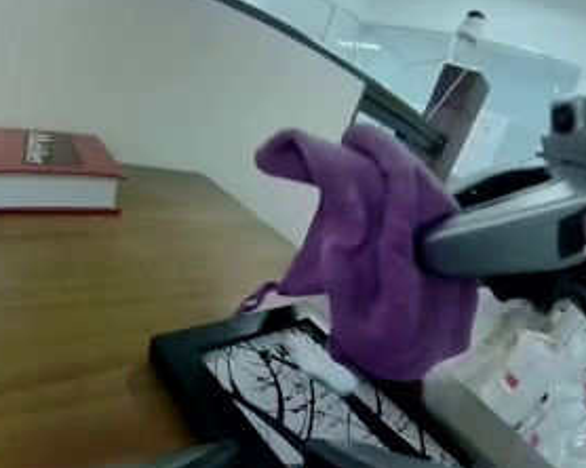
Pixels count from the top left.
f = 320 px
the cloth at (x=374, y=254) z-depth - 15 centimetres
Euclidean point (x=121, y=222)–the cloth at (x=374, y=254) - 22 centimetres
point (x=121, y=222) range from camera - 26 centimetres
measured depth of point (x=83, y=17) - 30 centimetres
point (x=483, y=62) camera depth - 274 centimetres
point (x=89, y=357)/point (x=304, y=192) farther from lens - point (x=304, y=192)
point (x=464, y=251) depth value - 13 centimetres
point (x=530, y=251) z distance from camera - 12 centimetres
